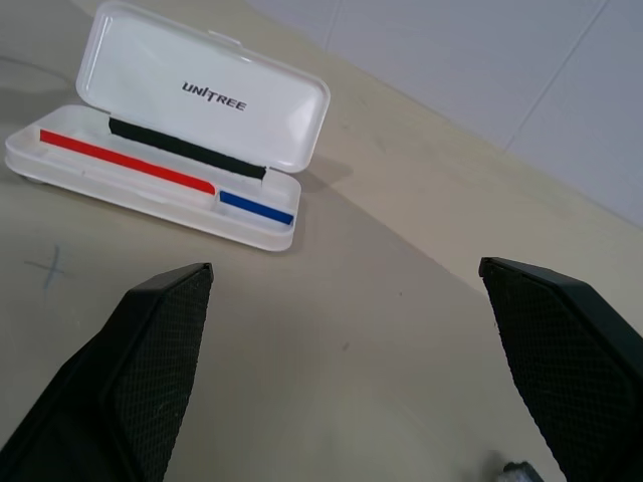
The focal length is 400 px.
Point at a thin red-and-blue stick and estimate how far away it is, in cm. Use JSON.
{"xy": [166, 175], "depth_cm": 28.4}
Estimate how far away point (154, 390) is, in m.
0.07
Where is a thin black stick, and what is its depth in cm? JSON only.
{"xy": [187, 150], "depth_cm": 31.3}
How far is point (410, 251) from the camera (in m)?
0.34
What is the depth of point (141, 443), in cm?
6.2
